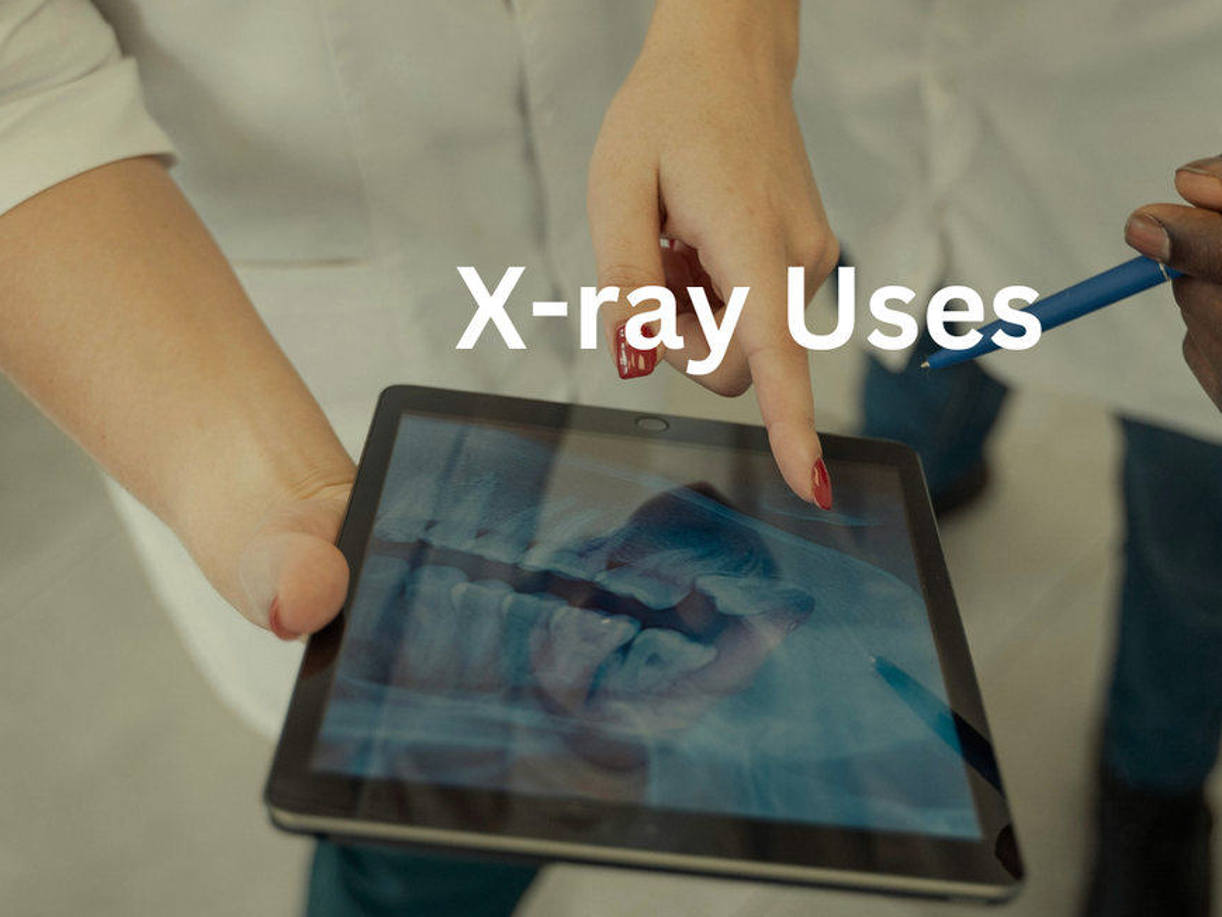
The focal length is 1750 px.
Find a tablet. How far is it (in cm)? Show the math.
Location: (644, 657)
Opposite edges: (348, 604), (982, 725)
Apparent span = √((982 - 348)² + (725 - 604)²) = 645 px
Real span ≈ 21.9 cm
Depth = focal length · real span / apparent span = 1750 · 21.9 / 645 = 59.4 cm
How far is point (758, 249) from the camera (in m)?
0.616
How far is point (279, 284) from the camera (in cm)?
78.1
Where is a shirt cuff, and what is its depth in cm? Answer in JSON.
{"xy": [2, 159], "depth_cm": 62.1}
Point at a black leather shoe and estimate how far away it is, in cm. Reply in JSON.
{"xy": [1146, 905], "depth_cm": 111.9}
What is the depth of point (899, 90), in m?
0.928
